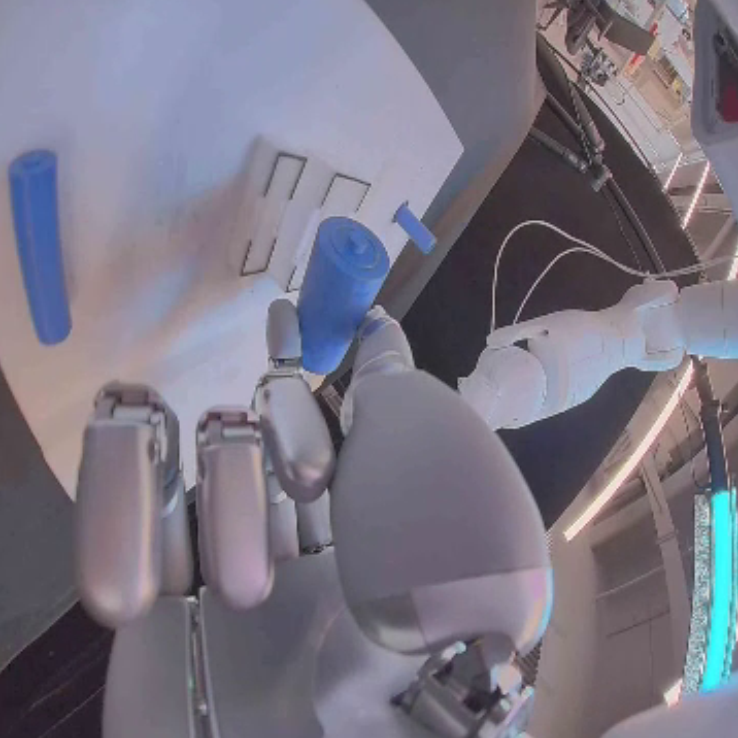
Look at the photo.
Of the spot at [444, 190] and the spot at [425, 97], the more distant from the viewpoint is the spot at [444, 190].
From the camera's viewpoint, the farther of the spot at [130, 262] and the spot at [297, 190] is the spot at [297, 190].
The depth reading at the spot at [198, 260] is eleven centimetres.
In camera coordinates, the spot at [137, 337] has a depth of ten centimetres.
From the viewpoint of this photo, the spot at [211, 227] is eleven centimetres away.
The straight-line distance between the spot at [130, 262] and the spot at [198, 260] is three centimetres.
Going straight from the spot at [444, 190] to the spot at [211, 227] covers thirty-two centimetres.
